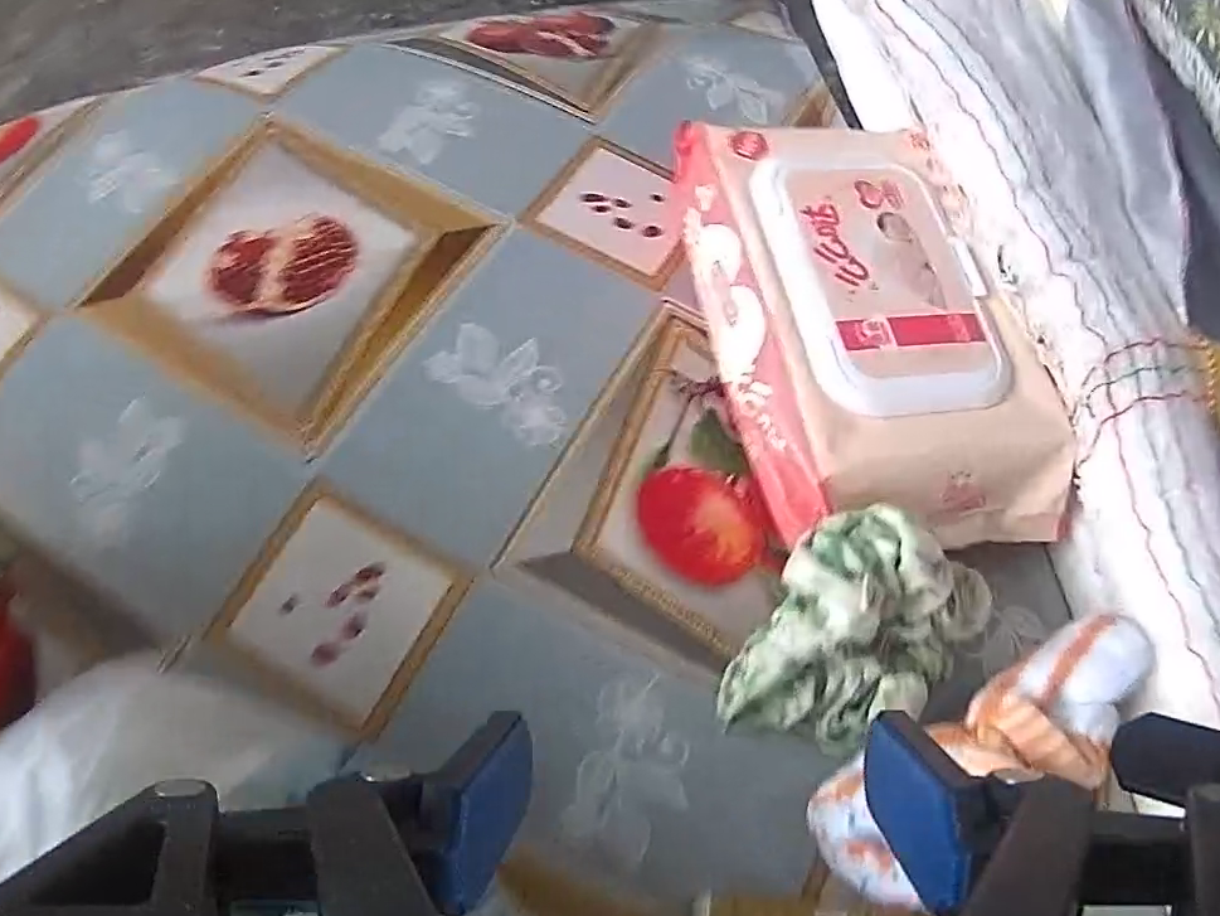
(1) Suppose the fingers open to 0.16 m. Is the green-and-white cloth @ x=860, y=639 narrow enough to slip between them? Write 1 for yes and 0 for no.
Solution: 1
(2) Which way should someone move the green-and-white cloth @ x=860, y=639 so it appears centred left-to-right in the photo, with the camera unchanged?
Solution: left
